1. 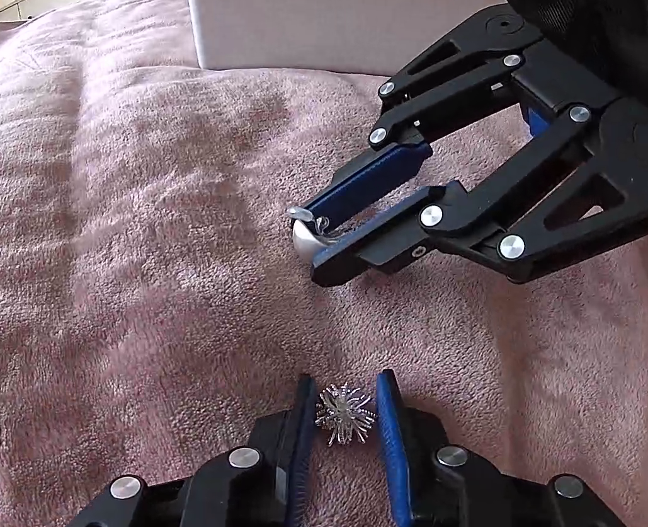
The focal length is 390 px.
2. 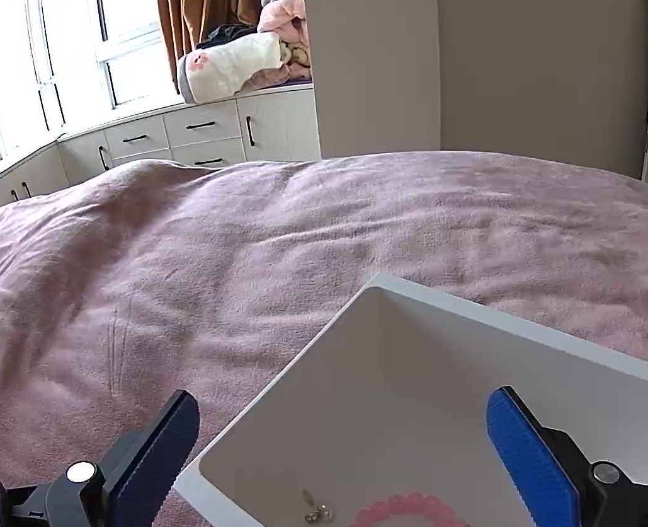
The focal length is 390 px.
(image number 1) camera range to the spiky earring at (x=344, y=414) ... 11.4 centimetres
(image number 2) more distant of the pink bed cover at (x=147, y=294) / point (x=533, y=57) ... point (x=533, y=57)
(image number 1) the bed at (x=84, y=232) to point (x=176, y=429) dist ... 10.0 centimetres
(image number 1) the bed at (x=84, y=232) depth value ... 14.8 centimetres
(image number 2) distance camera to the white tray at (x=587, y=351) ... 17.2 centimetres
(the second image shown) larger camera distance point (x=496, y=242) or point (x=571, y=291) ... point (x=496, y=242)
